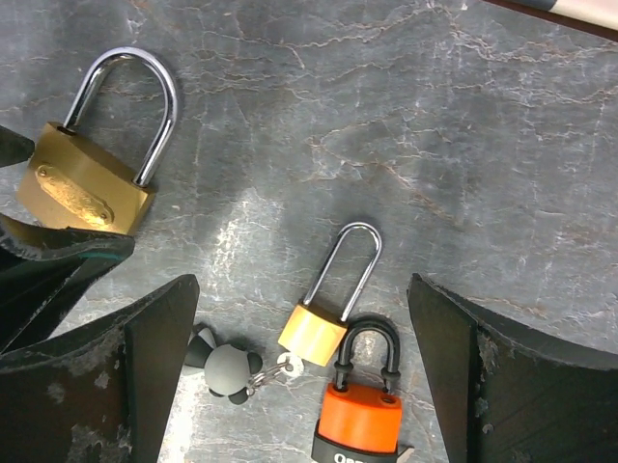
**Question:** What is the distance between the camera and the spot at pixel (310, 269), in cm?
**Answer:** 20.4 centimeters, roughly.

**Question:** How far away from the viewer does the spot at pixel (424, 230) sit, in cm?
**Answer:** About 18.8 centimeters.

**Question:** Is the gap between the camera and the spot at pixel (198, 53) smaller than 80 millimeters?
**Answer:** No

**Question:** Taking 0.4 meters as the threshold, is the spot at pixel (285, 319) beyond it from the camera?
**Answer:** No

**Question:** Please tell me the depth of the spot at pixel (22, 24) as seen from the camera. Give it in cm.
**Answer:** Maybe 19.9 centimeters.

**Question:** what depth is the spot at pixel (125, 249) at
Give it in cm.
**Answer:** Roughly 18.6 centimeters.

